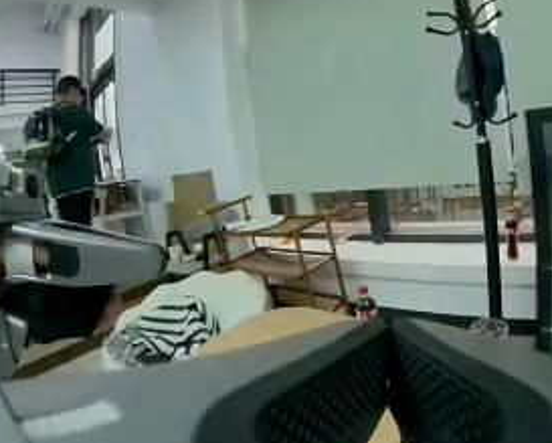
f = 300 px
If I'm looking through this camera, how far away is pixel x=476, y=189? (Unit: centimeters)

134.6 cm

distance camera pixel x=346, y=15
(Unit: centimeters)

144.1 cm

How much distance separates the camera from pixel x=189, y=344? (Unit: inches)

56.6 in

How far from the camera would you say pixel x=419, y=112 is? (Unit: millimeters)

1315 mm

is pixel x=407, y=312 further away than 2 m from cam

no

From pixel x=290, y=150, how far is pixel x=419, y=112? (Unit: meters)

0.920 m

